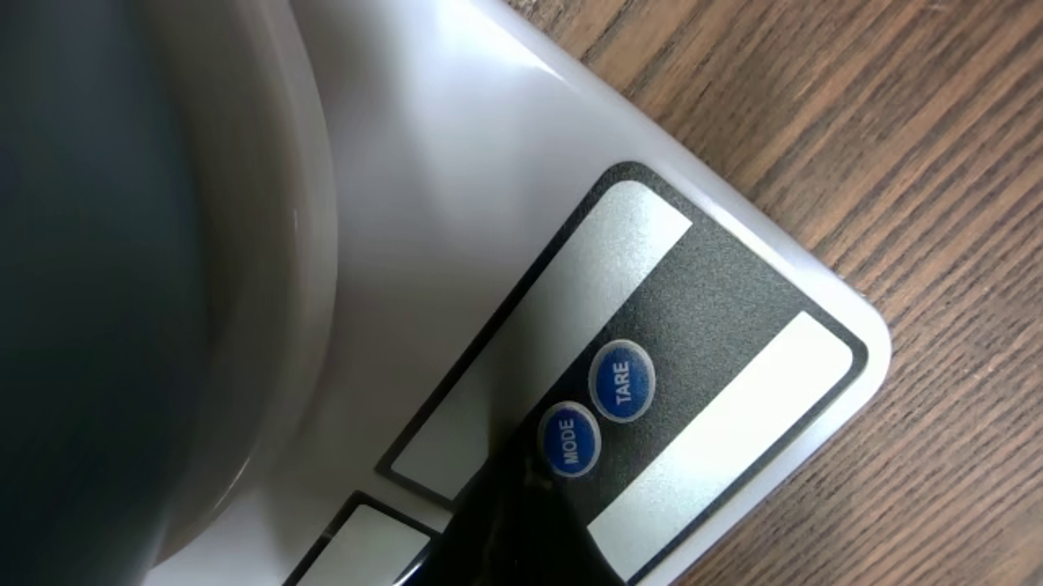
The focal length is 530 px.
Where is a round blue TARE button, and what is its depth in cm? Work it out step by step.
Position in the image: (621, 368)
Edge pixels: (590, 381), (654, 381)
Span in pixels = 654 - 590 = 64 px
Physical span ≈ 1.1 cm
Distance from the camera = focal length × physical span / span in pixels = 530 × 1.1 / 64 = 9.1 cm
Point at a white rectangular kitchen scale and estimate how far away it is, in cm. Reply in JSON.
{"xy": [551, 244], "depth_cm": 8.1}
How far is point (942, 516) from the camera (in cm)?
11.0
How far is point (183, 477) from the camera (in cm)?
8.6
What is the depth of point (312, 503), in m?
0.097
